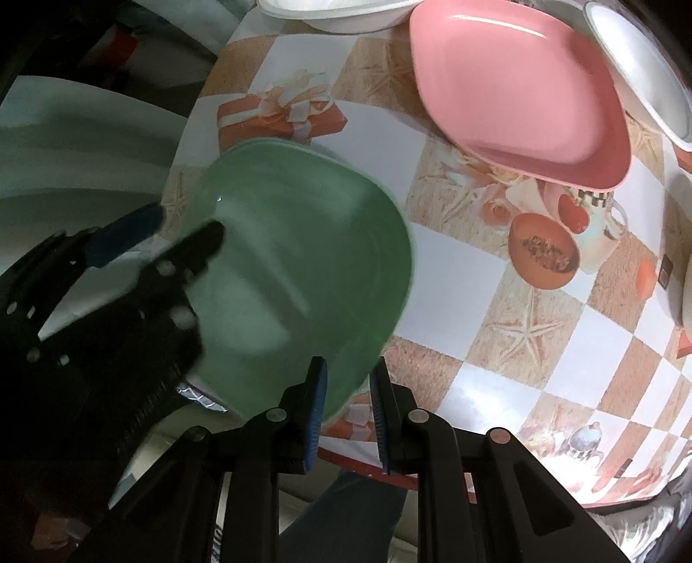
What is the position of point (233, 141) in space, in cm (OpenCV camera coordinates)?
(-8.6, -11.2, 16.2)

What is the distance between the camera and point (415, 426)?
7.0 cm

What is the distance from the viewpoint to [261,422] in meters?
0.070

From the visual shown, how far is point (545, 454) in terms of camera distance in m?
0.150

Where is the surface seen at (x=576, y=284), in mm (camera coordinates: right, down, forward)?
(150, -5, 128)

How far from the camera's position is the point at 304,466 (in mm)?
63

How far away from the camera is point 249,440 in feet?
0.203

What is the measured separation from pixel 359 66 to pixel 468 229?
0.440ft

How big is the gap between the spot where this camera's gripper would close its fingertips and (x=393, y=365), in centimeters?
4.7

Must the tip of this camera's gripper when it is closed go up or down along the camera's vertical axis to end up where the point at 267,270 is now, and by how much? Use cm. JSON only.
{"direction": "up", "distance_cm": 5.0}

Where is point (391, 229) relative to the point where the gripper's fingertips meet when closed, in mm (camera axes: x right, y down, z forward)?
(22, -71, 15)

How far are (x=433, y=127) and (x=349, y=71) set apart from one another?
0.072 m

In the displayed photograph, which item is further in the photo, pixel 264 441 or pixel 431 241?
pixel 431 241

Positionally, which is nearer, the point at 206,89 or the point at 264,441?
the point at 264,441

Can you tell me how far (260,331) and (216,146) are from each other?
145 mm

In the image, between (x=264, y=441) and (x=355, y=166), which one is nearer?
(x=264, y=441)

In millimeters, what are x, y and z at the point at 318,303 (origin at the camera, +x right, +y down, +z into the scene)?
(-18, 7, 155)

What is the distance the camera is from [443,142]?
0.444ft

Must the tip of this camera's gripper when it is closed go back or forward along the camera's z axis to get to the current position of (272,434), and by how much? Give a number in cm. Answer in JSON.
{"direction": "back", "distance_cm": 6.3}

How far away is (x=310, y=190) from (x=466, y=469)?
15.4 centimetres

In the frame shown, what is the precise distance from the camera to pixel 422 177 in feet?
0.468

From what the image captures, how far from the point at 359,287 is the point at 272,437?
98 millimetres

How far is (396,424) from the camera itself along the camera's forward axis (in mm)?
76

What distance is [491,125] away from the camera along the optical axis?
0.120 m

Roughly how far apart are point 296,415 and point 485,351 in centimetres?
12.7
